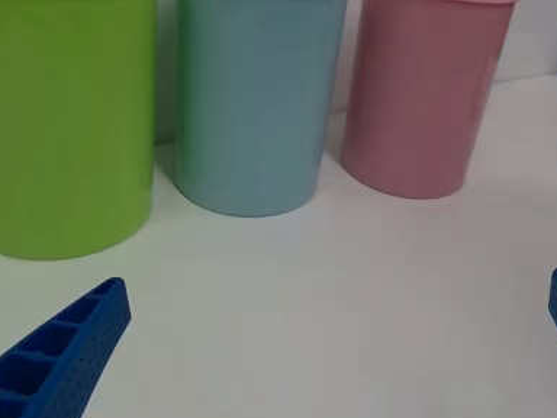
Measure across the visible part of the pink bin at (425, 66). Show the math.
Physical size ≈ 13.6 cm
Opposite edges: (354, 73), (487, 91)
Size in pixels = √((487 - 354)² + (91 - 73)²) = 134 px
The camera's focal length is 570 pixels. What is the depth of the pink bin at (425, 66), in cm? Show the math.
Distance from the camera = focal length · physical size / size in pixels = 570 · 13.6 / 134 = 57.9 cm
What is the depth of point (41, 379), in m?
0.116
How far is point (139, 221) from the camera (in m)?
0.479
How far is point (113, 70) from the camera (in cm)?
39.7
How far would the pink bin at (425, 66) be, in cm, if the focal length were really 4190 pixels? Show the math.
Distance from the camera = focal length · physical size / size in pixels = 4190 · 13.6 / 134 = 425.3 cm
